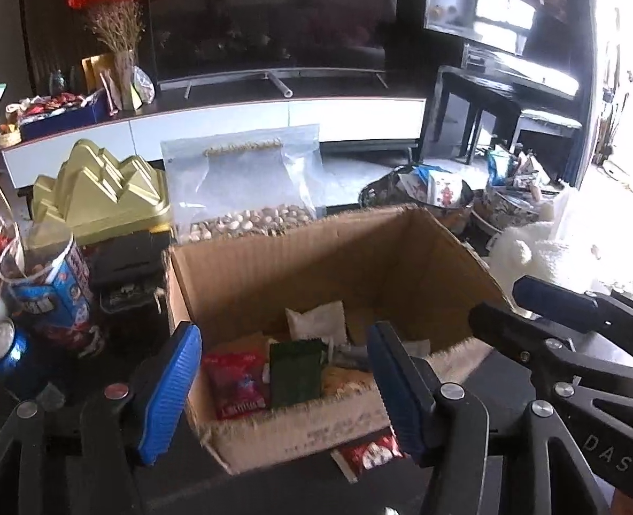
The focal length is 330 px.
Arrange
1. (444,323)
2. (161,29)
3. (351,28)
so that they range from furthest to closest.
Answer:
(351,28) → (161,29) → (444,323)

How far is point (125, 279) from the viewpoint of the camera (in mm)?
307

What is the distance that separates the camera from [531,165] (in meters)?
0.518

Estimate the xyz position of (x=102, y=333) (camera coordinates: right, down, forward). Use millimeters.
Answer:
(-244, 92, 314)

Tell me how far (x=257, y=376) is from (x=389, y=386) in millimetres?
219

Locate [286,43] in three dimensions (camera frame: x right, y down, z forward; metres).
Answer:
(-0.120, -0.998, 1.301)

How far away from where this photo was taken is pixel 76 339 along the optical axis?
27.8 centimetres

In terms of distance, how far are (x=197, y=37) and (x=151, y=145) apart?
0.552 metres

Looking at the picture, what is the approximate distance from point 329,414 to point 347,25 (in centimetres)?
166.8

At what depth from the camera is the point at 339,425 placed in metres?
0.209

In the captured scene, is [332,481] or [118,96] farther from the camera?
[118,96]

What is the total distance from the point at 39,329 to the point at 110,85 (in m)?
1.254

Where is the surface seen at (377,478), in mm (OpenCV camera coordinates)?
(61, 204, 252)

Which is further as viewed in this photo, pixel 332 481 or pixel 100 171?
pixel 100 171

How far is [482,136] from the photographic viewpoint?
1669 mm

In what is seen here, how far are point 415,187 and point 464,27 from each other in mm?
1512

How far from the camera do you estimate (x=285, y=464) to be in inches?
10.16

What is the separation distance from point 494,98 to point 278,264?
5.746 feet

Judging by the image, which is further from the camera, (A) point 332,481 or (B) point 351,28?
(B) point 351,28

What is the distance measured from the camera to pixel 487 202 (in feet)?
1.821

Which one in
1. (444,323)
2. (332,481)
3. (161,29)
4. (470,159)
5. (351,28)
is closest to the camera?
(332,481)

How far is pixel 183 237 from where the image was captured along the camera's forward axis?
1.422 ft

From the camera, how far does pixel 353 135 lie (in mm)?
1400
